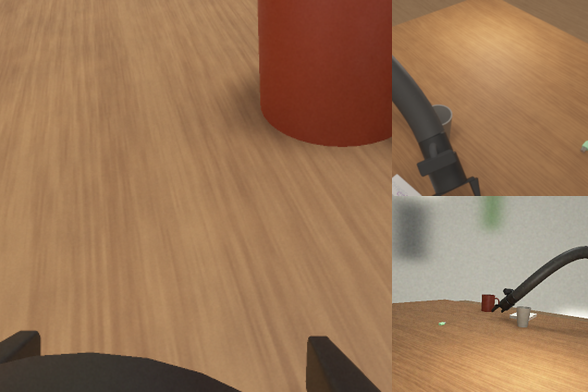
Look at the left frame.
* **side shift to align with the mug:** right 7.6 centimetres
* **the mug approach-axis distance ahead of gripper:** 9.1 centimetres
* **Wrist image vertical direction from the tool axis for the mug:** up
